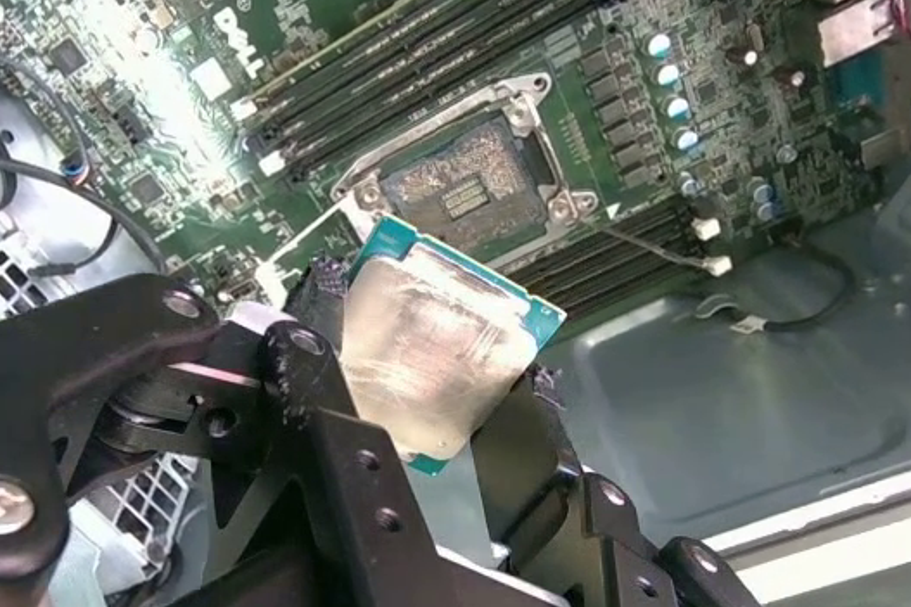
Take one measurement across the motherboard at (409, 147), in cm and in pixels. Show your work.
Real size ≈ 32.8 cm
Edges: (92, 147), (901, 147)
Size in pixels = 901 − 92 = 809 px
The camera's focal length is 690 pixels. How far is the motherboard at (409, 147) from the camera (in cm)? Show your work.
Distance = focal length × real size ÷ size in pixels = 690 × 32.8 ÷ 809 = 28.0 cm
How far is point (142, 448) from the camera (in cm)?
10.0
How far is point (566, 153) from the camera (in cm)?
29.1
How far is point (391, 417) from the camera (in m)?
0.154
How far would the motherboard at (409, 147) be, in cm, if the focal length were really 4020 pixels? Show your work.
Distance = focal length × real size ÷ size in pixels = 4020 × 32.8 ÷ 809 = 163.0 cm
